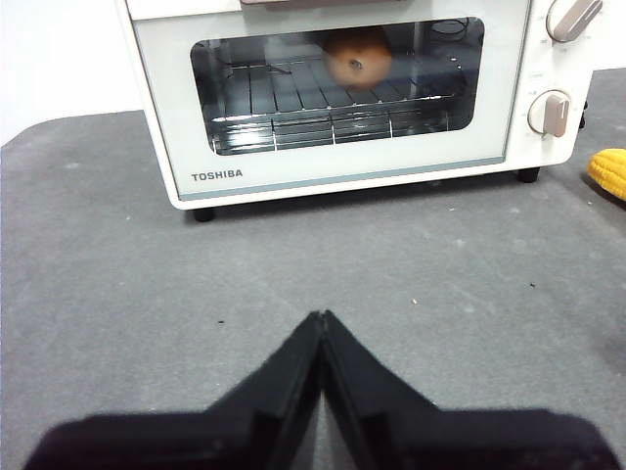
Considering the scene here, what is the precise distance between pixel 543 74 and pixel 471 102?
0.190 feet

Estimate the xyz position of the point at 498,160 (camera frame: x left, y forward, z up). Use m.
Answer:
(-0.160, 0.401, 0.068)

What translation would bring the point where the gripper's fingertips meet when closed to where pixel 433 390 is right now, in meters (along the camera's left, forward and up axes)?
(-0.062, 0.123, -0.056)

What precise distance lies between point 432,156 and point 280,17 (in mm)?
171

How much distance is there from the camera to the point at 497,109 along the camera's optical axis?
375mm

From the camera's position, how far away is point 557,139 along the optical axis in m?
0.393

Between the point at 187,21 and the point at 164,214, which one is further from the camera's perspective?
the point at 164,214

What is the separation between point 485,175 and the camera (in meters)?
0.453

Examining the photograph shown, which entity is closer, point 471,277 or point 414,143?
point 471,277

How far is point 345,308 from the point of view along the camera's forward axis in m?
0.304

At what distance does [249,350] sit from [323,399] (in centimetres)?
15.0

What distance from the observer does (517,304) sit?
0.299 m

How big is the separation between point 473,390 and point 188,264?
231 millimetres

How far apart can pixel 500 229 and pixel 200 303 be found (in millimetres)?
249

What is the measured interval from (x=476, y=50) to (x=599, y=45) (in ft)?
0.323

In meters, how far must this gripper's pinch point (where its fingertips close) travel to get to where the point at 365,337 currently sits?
0.165

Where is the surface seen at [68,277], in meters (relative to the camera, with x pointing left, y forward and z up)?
(0.199, 0.354, -0.033)

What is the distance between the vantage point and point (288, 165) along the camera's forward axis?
37.7 centimetres

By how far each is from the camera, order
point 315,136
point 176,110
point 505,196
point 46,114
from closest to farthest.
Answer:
1. point 176,110
2. point 315,136
3. point 505,196
4. point 46,114

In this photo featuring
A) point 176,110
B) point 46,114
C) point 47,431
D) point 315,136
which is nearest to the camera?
point 47,431

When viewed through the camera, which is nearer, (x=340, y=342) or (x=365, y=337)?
(x=340, y=342)

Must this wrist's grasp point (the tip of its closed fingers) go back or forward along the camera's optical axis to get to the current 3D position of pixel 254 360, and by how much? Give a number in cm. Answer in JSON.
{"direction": "forward", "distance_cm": 14.9}

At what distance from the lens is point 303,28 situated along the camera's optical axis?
31.8cm

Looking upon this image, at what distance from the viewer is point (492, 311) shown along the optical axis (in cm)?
29.4

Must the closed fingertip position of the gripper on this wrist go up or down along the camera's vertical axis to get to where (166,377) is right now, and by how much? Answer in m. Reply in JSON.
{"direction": "down", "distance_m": 0.055}

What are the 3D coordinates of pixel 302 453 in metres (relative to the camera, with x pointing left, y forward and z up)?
(0.004, 0.094, -0.046)

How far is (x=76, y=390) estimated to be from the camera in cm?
26.1
